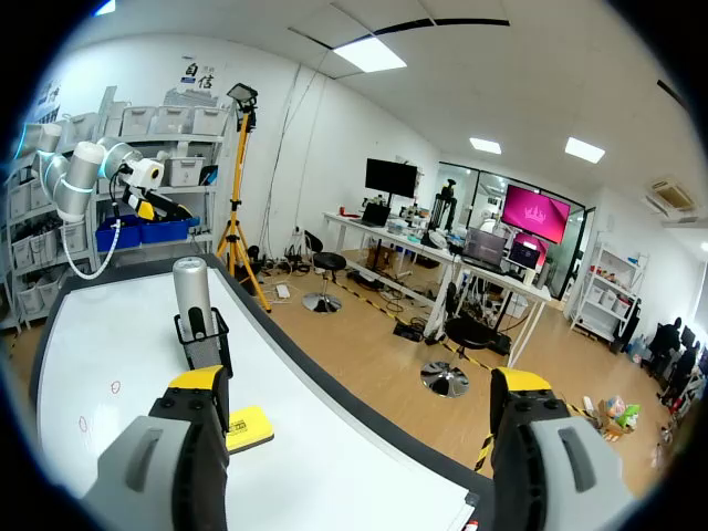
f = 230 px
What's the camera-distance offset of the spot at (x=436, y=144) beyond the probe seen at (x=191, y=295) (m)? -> 4.45
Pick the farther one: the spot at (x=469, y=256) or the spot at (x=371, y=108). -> spot at (x=371, y=108)
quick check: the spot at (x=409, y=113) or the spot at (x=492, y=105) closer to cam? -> spot at (x=492, y=105)
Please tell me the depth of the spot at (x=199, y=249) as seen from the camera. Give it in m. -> 1.89
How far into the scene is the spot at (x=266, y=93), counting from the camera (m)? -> 1.93
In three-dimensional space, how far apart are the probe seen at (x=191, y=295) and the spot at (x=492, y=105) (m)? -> 3.56
